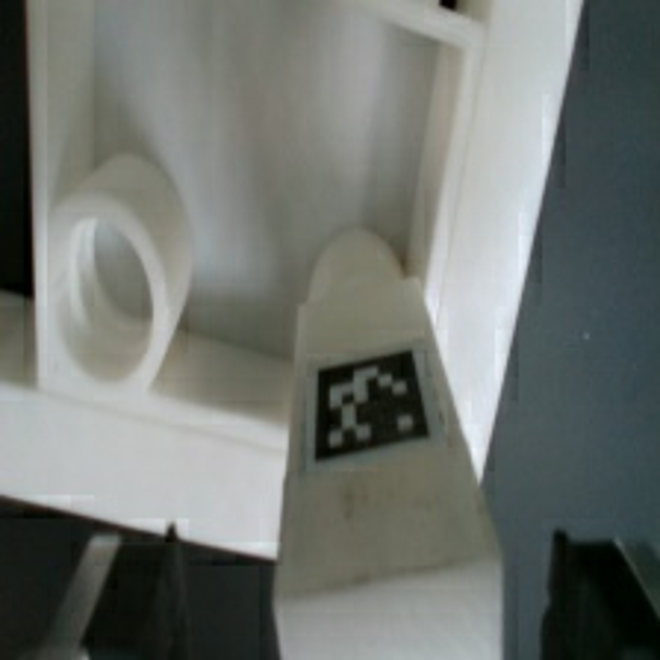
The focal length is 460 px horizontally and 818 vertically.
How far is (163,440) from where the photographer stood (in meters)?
0.133

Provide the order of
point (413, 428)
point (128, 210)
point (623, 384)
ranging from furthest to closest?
point (623, 384) > point (128, 210) > point (413, 428)

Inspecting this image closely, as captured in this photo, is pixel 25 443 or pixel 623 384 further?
pixel 623 384

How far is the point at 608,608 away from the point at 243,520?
9.6cm

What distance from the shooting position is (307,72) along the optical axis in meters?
0.136

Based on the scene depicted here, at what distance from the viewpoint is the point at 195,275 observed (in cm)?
14.9

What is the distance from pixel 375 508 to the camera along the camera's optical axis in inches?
2.90

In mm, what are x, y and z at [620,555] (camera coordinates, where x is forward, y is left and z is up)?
(77, -47, -21)

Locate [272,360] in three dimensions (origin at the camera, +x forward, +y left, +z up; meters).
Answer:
(0.153, 0.021, -0.007)

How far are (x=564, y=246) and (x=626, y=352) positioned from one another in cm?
3.4

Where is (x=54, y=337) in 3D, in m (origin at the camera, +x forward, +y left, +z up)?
(0.125, 0.075, -0.002)

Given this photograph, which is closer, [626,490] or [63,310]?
[63,310]

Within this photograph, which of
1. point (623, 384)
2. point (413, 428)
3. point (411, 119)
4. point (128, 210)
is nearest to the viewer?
point (413, 428)

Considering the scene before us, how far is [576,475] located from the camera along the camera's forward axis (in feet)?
0.570

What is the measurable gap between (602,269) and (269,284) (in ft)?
0.363

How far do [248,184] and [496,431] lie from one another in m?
0.100

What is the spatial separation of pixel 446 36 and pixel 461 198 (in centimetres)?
2.2

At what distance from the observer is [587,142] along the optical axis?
5.77 inches

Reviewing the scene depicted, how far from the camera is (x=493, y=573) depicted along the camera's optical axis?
0.214 ft

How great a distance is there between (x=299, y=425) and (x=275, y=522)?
0.172ft

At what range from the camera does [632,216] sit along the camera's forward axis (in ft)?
0.500

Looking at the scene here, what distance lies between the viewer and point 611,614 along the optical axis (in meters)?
0.070

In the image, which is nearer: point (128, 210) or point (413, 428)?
point (413, 428)
